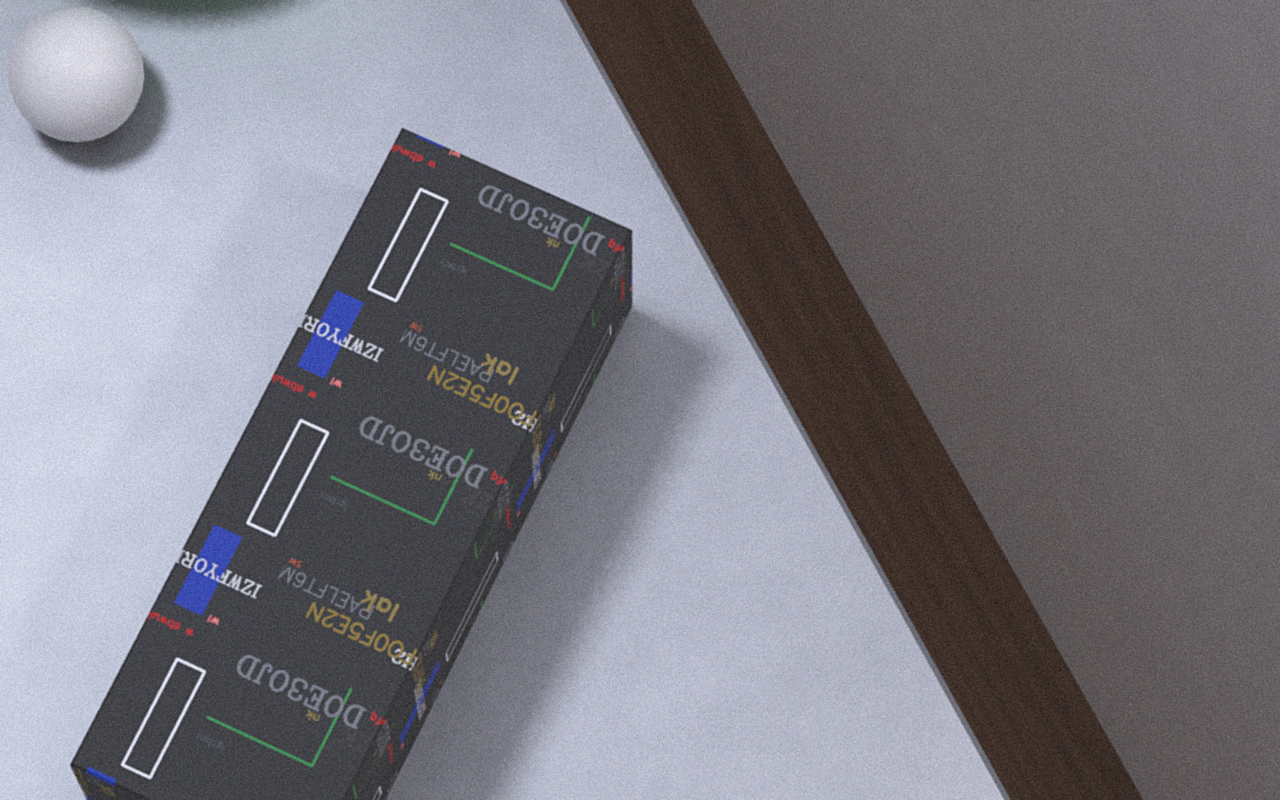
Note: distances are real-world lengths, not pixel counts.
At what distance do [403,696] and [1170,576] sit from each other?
81.1cm

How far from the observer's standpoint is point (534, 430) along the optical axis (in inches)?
52.46

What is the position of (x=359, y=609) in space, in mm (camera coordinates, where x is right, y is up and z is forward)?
(-77, -57, 1311)

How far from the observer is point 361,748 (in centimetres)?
129.9

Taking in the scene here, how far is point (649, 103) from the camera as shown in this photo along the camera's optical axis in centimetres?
244.5

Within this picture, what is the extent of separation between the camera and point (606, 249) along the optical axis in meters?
1.343

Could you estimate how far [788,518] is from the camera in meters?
1.390

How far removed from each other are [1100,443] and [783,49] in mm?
327

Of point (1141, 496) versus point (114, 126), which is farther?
point (1141, 496)

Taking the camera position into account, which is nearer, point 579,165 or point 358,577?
point 358,577

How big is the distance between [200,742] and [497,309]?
148 mm

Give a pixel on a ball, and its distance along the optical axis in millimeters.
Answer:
[75, 74], 1391 millimeters

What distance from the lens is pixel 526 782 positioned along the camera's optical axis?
1.366m

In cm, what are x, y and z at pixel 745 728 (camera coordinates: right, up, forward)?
(3.0, -9.4, 137.1)

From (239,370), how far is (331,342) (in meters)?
0.076

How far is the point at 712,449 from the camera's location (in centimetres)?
139.6

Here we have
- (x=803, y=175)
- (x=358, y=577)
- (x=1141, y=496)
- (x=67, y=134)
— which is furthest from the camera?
(x=803, y=175)

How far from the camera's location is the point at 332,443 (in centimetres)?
132.5
